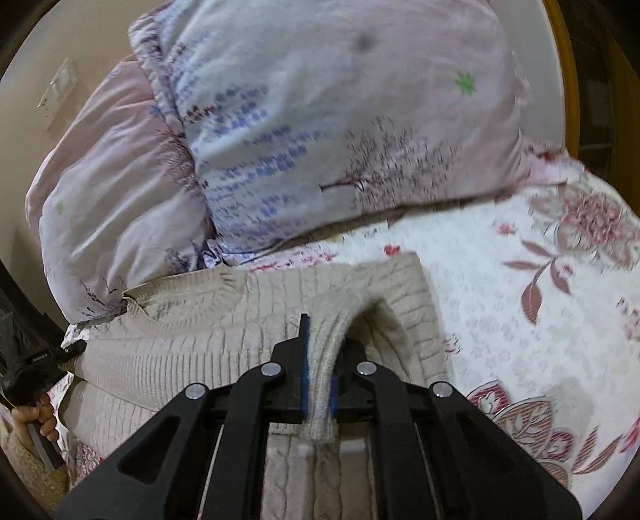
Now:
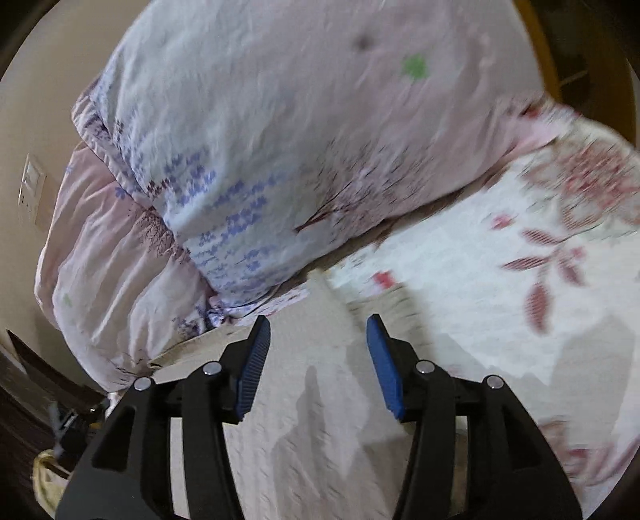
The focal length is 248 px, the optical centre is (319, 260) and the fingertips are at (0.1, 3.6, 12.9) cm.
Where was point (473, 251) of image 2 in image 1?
[478, 246]
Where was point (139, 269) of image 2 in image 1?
[147, 190]
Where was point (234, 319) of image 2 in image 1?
[228, 265]
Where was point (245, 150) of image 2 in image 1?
[303, 100]
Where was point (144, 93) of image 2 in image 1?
[221, 24]
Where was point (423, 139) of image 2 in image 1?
[456, 141]
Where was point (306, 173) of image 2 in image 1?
[349, 137]
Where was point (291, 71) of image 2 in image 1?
[366, 50]
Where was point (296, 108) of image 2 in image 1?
[360, 80]
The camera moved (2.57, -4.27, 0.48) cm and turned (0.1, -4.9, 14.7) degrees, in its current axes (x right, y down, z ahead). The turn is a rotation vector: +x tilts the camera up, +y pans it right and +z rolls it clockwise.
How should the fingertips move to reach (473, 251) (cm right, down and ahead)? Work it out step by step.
Same point in image 1: (478, 246)
Lens distortion: too large to triangulate
Depth ~ 17.2 cm
Right of the camera ~ 12.5 cm
Down from the camera ~ -0.8 cm
Offset = (right, down, depth) - fingertips = (12.5, -0.8, 17.2) - (0.1, 3.6, 12.9) = (12.4, -4.4, 4.3) cm
Between the fingers? no
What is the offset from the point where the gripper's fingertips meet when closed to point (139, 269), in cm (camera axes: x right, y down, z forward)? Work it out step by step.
Same point in image 1: (147, 190)
Lens distortion: too large to triangulate
Depth ~ 25.0 cm
Right of the camera ~ -22.6 cm
Down from the camera ~ 1.0 cm
Offset = (right, down, depth) - fingertips = (-22.6, 1.0, 25.0) - (0.1, 3.6, 12.9) = (-22.7, -2.6, 12.1) cm
Between the fingers? no
